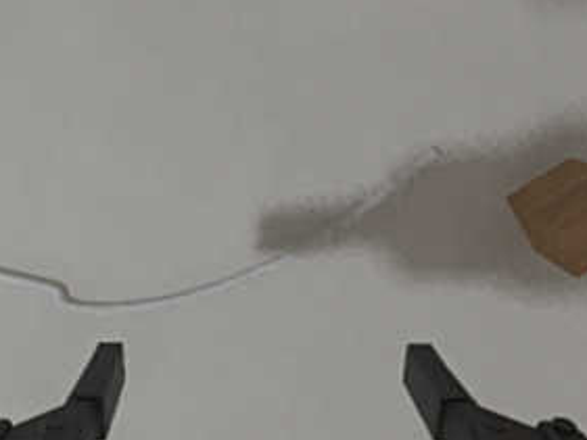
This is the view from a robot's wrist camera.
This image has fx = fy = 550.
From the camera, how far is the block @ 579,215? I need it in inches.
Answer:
Somewhere near 8.6 inches.
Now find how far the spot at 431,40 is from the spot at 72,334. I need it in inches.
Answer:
Straight line: 7.7 inches.
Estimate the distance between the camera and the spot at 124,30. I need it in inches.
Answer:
8.2 inches.
